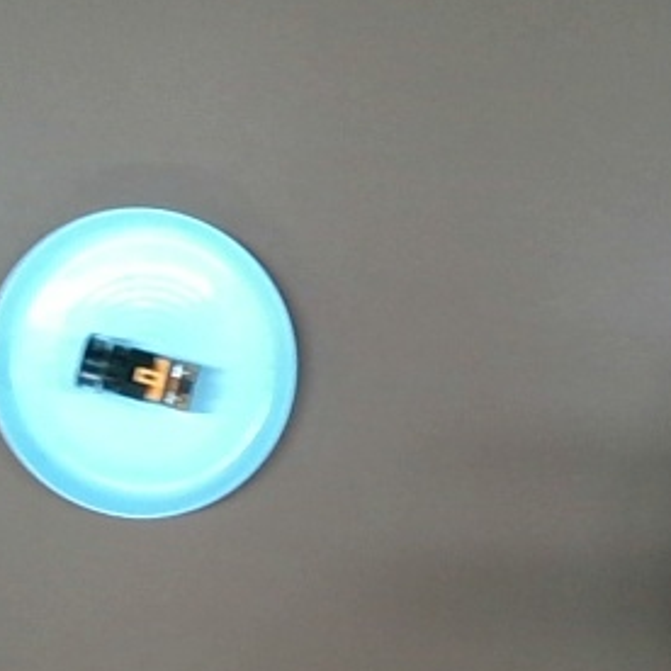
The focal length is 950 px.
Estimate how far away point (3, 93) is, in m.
0.567
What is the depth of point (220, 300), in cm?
57.0
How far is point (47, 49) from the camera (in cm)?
56.4
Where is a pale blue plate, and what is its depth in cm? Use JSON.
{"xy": [142, 275], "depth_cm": 57.0}
